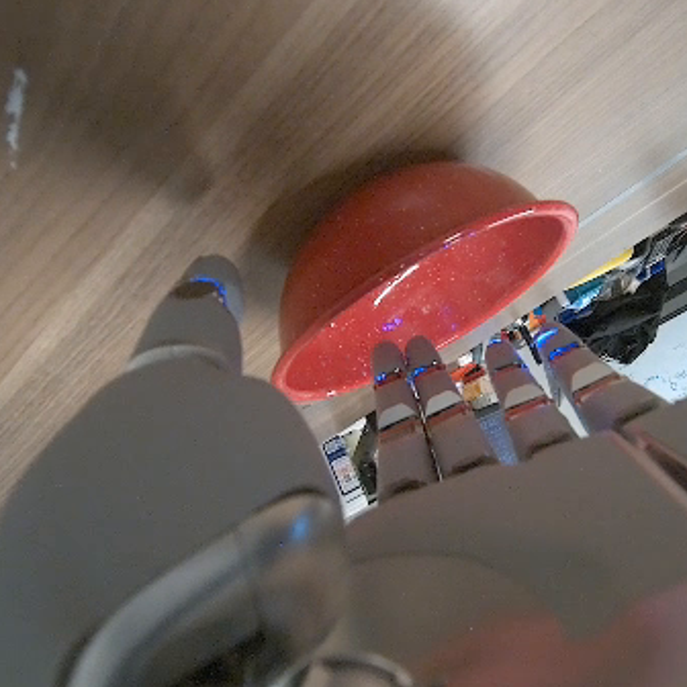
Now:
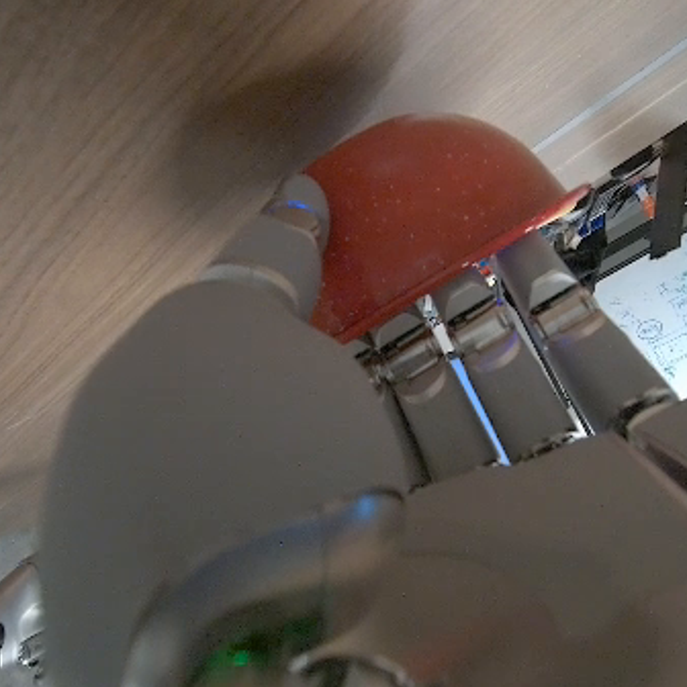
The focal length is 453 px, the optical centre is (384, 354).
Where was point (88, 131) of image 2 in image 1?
[255, 243]
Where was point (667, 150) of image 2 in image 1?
out of view
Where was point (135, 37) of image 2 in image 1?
[300, 182]
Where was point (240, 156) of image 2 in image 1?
hidden
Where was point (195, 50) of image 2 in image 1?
[336, 184]
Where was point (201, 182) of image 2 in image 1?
hidden
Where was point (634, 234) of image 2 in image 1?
out of view
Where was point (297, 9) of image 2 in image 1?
[409, 149]
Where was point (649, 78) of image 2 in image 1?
out of view
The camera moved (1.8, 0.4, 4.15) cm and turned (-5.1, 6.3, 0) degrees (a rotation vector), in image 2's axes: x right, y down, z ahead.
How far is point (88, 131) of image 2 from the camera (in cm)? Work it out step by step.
In image 1: (255, 243)
Lens distortion: small, but non-square pixels can throw off triangulation
Estimated depth ≈ 15.0 cm
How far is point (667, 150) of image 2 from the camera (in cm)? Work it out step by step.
In image 1: out of view, so can't triangulate
Estimated depth ≈ 73.5 cm
